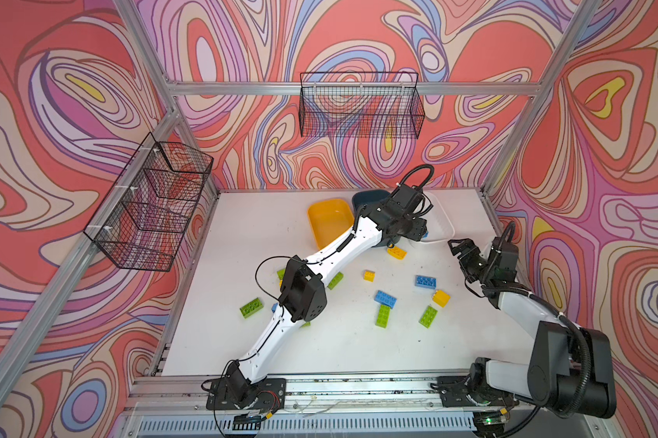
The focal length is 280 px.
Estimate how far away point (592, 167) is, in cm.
75.5
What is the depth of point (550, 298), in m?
0.90
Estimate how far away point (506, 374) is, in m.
0.58
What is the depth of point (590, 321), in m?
0.76
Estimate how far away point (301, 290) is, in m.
0.60
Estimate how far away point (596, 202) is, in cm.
73.6
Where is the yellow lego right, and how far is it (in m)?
(440, 297), 0.909 m
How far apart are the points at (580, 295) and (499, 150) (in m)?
0.60
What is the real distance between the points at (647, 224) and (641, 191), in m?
0.08
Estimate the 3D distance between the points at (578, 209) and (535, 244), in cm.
21.6
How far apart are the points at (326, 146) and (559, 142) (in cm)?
77.3
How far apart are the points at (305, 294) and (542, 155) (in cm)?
85.8
